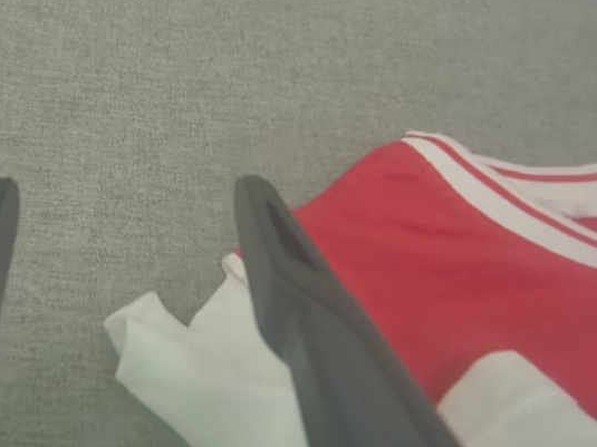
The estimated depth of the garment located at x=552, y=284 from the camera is 0.208 meters.
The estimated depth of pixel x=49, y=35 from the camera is 0.197 meters.
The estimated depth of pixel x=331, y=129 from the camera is 0.222 meters.
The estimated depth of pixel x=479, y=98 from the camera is 0.255 meters.
